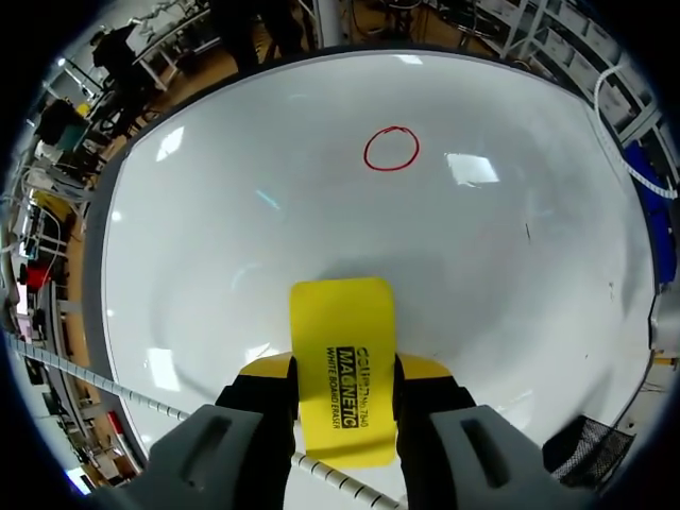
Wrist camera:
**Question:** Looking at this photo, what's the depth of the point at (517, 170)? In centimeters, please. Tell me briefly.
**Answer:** The point at (517, 170) sits 13.4 cm from the camera.

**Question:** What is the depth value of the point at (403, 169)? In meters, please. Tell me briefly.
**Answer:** In camera coordinates, the point at (403, 169) has a depth of 0.141 m.

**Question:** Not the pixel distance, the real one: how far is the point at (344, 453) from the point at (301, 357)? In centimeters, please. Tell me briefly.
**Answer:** The point at (301, 357) lies at a distance from the point at (344, 453) of about 5.5 cm.

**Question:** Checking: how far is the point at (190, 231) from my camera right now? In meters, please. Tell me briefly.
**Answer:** The estimated depth of the point at (190, 231) from the camera is 0.148 m.

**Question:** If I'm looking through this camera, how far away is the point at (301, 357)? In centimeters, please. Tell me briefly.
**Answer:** The distance between the lens and the point at (301, 357) is 8.8 cm.

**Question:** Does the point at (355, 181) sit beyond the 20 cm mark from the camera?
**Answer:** no

